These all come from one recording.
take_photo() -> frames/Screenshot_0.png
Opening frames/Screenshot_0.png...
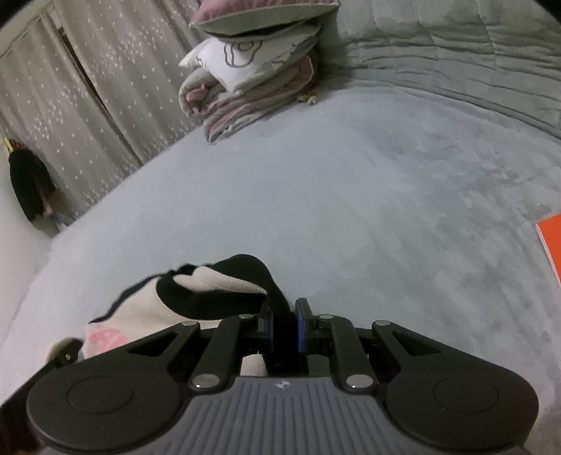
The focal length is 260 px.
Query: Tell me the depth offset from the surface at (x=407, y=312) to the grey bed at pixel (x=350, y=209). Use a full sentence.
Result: In this image, the grey bed at pixel (x=350, y=209) is behind the surface at (x=407, y=312) by roughly 11.5 cm.
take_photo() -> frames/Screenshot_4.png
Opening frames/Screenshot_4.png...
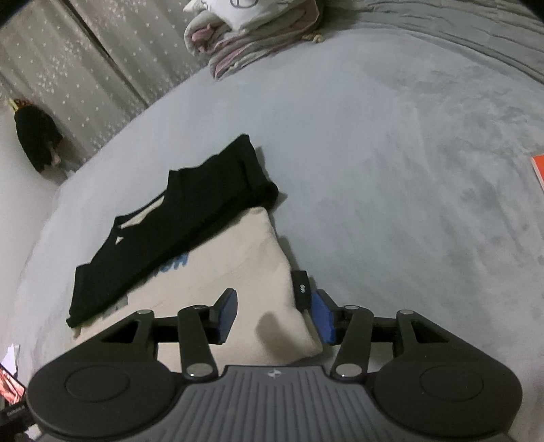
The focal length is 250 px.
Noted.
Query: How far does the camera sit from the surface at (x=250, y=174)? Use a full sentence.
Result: Measured from the camera, the surface at (x=250, y=174) is 28.5 cm away.
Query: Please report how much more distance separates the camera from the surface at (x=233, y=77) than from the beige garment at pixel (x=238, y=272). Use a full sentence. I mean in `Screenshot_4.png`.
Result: Compared with the beige garment at pixel (x=238, y=272), the surface at (x=233, y=77) is farther from the lens by 47.6 cm.
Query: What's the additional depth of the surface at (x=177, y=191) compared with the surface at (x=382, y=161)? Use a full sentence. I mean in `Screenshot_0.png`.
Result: The range offset of the surface at (x=177, y=191) beyond the surface at (x=382, y=161) is 30.8 cm.
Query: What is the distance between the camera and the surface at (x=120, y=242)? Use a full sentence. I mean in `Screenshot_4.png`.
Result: Measured from the camera, the surface at (x=120, y=242) is 36.5 cm away.
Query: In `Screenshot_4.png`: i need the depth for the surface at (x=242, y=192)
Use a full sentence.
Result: The surface at (x=242, y=192) lies at roughly 26.3 cm from the camera.
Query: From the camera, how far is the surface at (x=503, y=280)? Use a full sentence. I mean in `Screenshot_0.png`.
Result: Looking through the camera, the surface at (x=503, y=280) is about 15.3 cm away.
